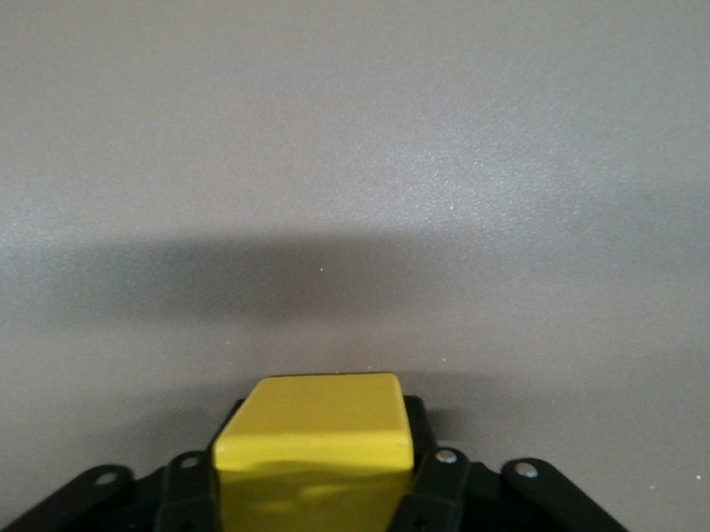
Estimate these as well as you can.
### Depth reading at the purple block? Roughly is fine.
I can't see the purple block here.

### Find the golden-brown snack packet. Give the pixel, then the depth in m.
I'd need a view that shows the golden-brown snack packet, and this one doesn't.

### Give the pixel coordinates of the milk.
This photo doesn't show any milk.

